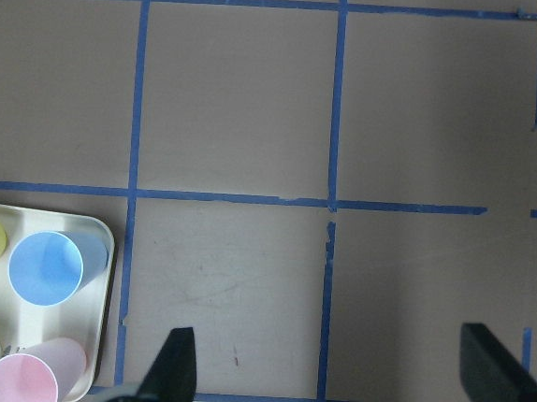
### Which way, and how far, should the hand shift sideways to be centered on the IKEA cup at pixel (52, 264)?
Best guess: 283 mm left.

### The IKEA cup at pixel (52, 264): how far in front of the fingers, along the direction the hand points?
I'd say 323 mm.

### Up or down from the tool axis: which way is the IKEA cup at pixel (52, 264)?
You'd move down.

